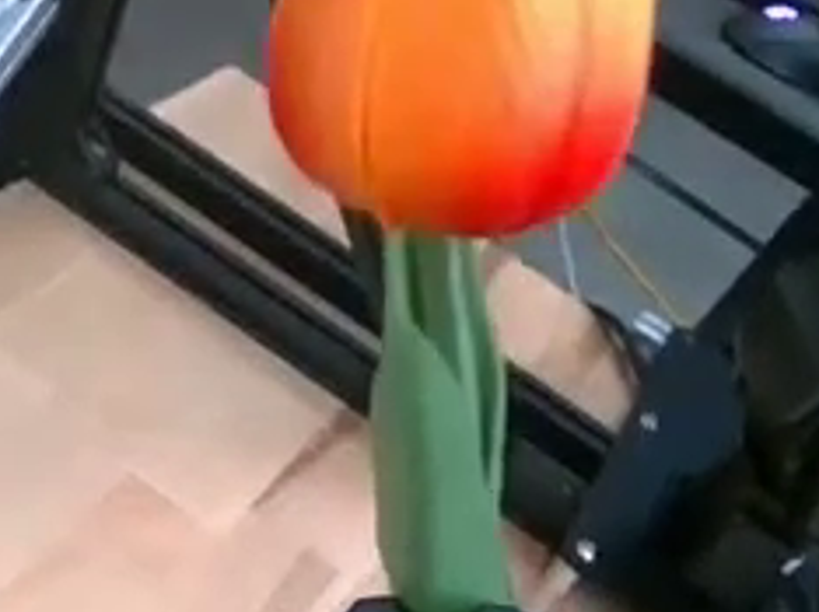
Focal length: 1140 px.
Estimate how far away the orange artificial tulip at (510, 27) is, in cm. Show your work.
True span ≈ 3.0 cm
Endpoints: (274, 27), (652, 27)
Span in pixels = 652 - 274 = 378 px
Depth = focal length · true span / span in pixels = 1140 · 3.0 / 378 = 9.0 cm
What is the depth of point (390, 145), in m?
0.087
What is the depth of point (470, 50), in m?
0.084
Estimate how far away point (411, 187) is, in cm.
8.8
